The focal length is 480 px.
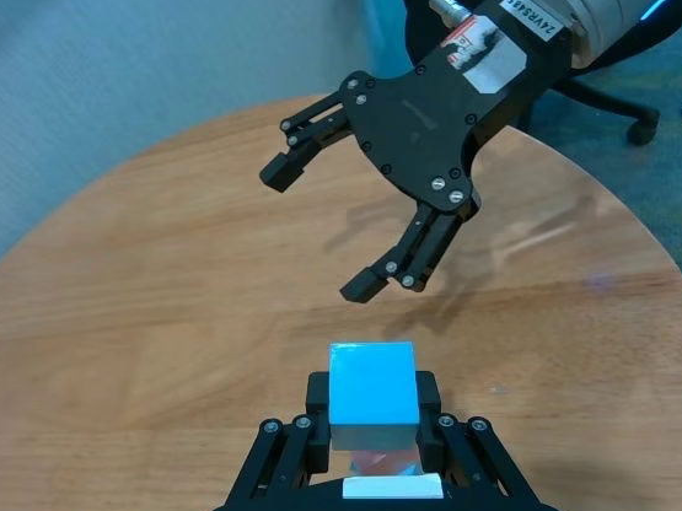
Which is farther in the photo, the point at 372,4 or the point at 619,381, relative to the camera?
the point at 372,4

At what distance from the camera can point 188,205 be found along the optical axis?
0.419 metres

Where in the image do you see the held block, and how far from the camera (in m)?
(372, 382), 0.155 m

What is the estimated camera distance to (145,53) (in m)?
0.615

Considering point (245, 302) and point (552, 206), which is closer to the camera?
point (552, 206)

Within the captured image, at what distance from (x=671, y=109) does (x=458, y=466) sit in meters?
1.453

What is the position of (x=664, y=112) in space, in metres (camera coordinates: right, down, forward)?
(0.840, -0.372, 1.244)

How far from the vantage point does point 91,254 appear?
42.5 centimetres

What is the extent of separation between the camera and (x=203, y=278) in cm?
36.4

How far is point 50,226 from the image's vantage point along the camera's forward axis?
471 mm

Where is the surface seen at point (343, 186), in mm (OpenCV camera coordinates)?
(2, -54, 373)

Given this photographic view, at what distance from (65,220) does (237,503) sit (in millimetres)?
443

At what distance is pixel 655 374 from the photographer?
23.2 cm

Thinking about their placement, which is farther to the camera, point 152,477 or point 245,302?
point 245,302

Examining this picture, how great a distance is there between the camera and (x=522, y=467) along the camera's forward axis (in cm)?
22.8

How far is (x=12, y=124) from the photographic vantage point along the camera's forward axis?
0.477 metres

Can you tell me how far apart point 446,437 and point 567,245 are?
0.625ft

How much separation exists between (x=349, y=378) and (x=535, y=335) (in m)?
0.147
